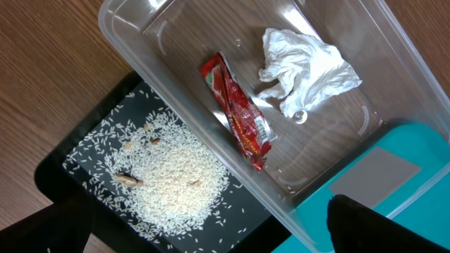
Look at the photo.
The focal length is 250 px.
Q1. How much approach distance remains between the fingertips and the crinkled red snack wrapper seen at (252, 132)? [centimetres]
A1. About 18.5 cm.

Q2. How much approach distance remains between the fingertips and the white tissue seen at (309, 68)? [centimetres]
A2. About 17.3 cm.

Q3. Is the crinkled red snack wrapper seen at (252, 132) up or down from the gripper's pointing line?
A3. Down.

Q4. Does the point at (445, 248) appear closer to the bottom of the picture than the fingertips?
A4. Yes.

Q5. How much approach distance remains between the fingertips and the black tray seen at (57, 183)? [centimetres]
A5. About 15.8 cm.

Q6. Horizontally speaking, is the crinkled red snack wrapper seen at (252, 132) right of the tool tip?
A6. Yes.

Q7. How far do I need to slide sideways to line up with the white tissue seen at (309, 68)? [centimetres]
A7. 9.8 cm to the right.

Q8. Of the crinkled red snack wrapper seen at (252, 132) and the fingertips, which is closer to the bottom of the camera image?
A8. The fingertips.

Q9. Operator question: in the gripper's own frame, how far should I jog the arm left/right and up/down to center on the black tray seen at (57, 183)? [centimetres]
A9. 18.7 cm to the left and 12.9 cm down.

